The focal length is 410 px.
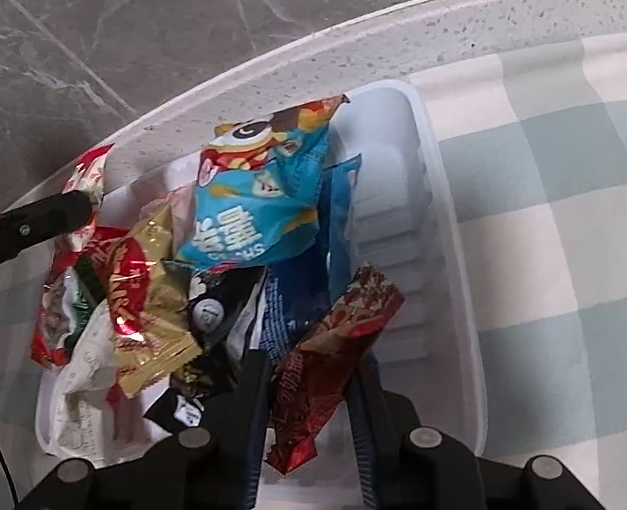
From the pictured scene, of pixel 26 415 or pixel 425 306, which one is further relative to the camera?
pixel 26 415

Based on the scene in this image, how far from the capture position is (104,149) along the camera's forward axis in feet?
0.633

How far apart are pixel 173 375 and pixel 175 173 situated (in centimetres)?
14.6

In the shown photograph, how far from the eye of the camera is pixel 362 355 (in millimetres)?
108

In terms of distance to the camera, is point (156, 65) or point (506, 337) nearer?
point (506, 337)

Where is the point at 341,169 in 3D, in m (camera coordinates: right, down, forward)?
(0.014, -0.044, 0.206)

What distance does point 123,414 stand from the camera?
0.215 meters

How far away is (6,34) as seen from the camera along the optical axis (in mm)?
179

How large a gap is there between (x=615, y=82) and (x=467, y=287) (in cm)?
16.5

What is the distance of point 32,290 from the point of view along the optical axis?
0.352 meters

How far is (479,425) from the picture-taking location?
0.116 metres

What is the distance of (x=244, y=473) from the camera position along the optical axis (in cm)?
7.1

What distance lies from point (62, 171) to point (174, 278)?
22.1 cm

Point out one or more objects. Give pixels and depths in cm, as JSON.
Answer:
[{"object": "white tray", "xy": [445, 222], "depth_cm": 15.5}, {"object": "gold-and-red packet", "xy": [146, 301], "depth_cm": 16.3}, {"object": "blue panda packet", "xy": [258, 195], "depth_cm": 14.6}, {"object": "dark red nut packet", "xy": [324, 362], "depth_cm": 10.7}]

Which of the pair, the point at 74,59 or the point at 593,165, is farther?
the point at 74,59

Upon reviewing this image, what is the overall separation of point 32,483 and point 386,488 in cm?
33.1

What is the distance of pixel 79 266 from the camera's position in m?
0.196

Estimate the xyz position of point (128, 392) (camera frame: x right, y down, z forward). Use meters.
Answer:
(-0.084, 0.063, 0.164)
